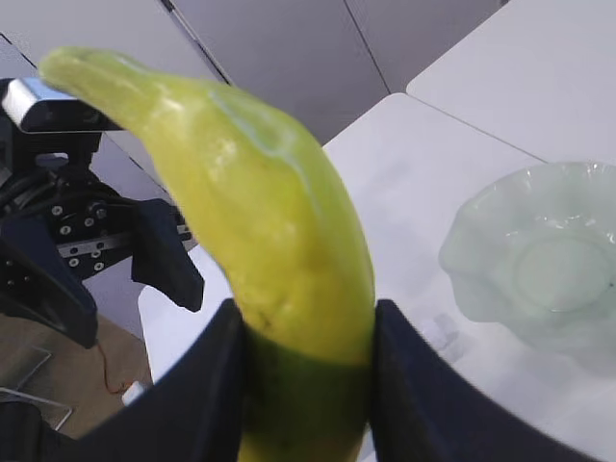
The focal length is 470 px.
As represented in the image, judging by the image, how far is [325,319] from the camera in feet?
0.324

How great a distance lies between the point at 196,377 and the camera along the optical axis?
80mm

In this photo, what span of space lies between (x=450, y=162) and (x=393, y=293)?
0.226m

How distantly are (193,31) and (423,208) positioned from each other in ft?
2.522

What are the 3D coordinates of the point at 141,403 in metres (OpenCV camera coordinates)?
(-0.026, 0.029, 0.073)

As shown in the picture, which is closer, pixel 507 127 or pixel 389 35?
pixel 507 127

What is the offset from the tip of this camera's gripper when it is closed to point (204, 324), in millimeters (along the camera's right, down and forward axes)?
(-161, 148, 609)

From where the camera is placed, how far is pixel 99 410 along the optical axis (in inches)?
71.32

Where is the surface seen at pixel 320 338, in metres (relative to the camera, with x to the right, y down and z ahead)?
(0.002, 0.026, 0.099)

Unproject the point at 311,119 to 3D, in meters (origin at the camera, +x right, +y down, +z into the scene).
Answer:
(0.005, -0.275, 1.394)

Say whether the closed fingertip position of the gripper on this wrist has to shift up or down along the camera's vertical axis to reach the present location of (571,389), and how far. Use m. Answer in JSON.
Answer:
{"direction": "down", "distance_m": 0.133}

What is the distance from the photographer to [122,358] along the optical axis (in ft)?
6.357

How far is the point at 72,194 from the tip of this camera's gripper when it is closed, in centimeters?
22.0

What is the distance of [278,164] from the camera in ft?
0.320

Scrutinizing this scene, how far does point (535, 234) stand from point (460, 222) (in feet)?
0.278

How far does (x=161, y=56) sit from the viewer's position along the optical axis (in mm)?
1101

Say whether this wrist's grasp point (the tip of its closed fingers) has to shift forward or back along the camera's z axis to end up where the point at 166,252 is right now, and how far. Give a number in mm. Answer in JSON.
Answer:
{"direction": "forward", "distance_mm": 169}

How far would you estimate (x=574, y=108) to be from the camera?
642 millimetres

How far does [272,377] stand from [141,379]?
1907 mm

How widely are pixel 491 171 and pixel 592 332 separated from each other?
0.847ft

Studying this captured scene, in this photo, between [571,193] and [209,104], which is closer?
[209,104]

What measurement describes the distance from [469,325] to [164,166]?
1.567ft

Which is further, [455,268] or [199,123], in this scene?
[455,268]

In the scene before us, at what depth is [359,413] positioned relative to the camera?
0.350 feet

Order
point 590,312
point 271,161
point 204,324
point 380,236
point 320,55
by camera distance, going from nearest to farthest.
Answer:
point 271,161 → point 590,312 → point 380,236 → point 204,324 → point 320,55

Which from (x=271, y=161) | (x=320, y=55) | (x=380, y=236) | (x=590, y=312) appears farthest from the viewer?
(x=320, y=55)

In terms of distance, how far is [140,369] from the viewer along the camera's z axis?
184.2 cm
